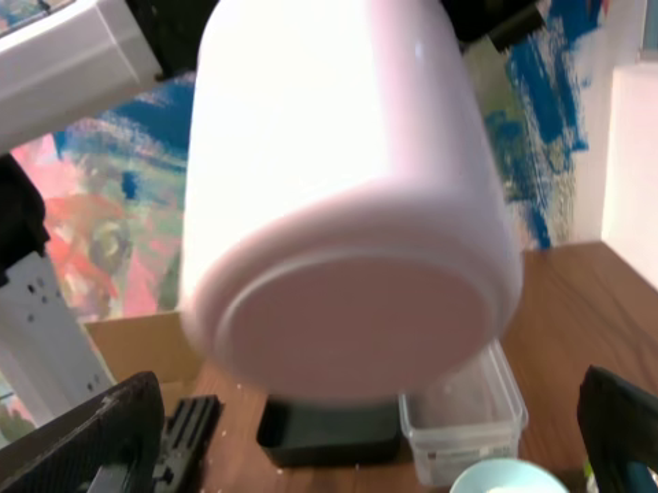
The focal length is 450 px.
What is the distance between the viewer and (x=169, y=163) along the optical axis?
38.30 inches

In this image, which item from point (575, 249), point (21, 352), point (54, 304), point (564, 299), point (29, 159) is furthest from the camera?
point (29, 159)

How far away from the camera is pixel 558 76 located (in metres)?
0.792

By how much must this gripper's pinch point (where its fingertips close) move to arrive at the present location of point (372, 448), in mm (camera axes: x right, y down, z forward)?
(44, 206, 432)

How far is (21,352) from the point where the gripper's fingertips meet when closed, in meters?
0.395

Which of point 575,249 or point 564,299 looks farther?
point 575,249

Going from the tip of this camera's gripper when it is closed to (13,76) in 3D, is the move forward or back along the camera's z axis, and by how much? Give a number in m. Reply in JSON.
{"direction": "forward", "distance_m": 0.173}

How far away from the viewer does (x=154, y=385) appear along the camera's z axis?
0.094m

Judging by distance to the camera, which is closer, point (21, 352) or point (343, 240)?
point (343, 240)

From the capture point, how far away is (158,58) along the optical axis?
25.6 cm

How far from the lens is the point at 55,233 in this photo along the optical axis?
1.062 meters

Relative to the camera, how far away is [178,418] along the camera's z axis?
660mm

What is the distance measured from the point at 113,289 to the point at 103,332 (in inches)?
4.07

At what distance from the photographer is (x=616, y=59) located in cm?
76.9

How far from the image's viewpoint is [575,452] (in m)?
0.084

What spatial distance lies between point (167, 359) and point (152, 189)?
1.342ft

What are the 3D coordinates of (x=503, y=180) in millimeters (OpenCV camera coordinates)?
(360, -137, 886)

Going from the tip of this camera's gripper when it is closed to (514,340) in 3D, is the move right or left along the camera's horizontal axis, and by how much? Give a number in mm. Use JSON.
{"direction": "right", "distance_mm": 290}

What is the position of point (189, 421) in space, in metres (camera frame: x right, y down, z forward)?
(-0.196, 0.249, 0.651)

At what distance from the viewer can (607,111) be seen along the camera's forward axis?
809 millimetres

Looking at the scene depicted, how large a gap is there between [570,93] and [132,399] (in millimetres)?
929

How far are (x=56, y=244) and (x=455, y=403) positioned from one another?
3.139 feet

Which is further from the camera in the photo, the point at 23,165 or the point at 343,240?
the point at 23,165

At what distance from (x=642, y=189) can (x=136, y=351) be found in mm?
1137

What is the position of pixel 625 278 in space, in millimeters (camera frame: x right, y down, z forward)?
(552, 60, 778)

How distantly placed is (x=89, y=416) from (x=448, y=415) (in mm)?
564

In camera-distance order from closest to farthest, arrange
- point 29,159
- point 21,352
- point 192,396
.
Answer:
point 21,352 → point 192,396 → point 29,159
